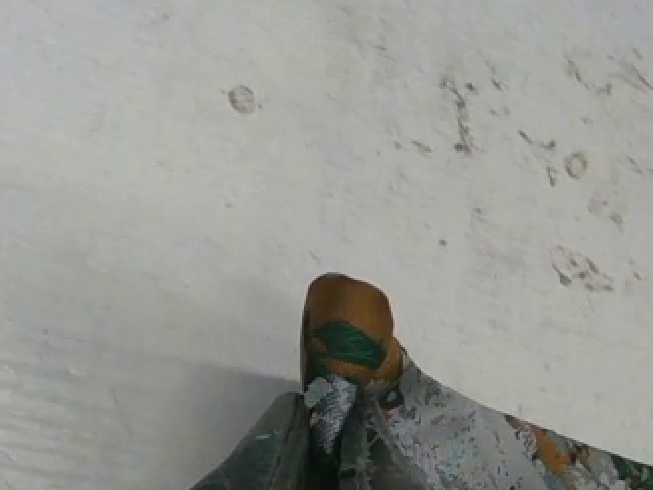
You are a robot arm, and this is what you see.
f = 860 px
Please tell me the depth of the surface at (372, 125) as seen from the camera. Roughly 21.3 cm from the viewpoint.
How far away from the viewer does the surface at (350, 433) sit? Maybe 12.1 cm.
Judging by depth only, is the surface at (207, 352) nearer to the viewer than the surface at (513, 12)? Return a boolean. true
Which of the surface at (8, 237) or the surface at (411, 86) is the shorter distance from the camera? the surface at (8, 237)
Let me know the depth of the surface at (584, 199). Looks like 24.0 cm.
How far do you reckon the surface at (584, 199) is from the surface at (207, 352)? That's roughly 12.1 cm.
